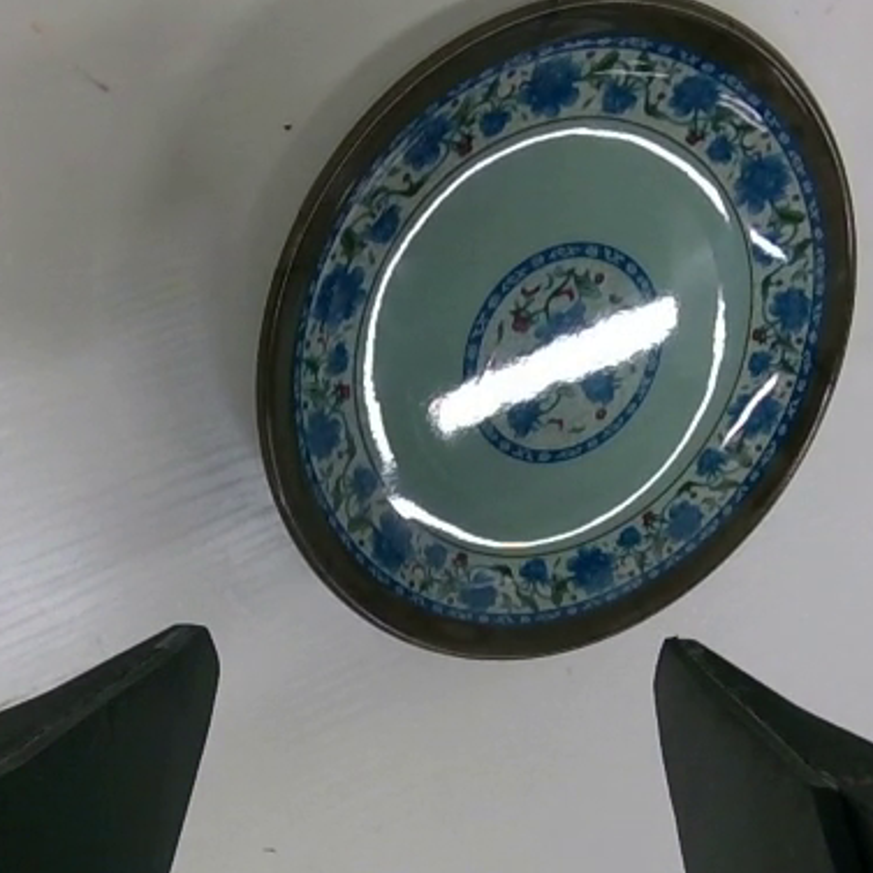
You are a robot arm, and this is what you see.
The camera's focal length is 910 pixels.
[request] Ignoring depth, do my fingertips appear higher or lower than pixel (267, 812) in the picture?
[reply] higher
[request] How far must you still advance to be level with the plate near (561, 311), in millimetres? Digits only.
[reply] 94
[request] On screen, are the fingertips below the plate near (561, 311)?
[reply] yes
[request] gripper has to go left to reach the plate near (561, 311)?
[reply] no
